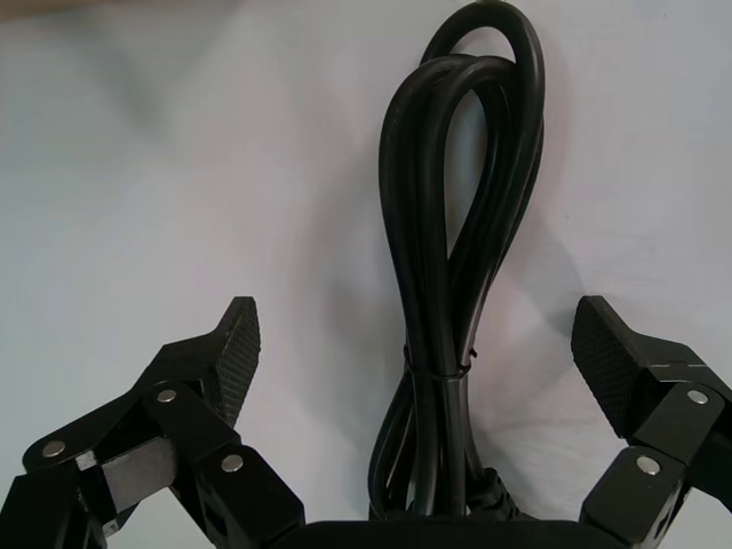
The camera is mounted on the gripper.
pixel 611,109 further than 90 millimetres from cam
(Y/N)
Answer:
Y
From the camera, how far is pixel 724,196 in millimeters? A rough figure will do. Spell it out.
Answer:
One hundred thirty-seven millimetres
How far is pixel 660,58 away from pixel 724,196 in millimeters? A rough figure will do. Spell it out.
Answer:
Forty-three millimetres
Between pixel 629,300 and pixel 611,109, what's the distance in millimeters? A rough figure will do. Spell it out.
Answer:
Fifty-nine millimetres
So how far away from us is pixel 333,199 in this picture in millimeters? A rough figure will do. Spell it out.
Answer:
One hundred seventy-seven millimetres
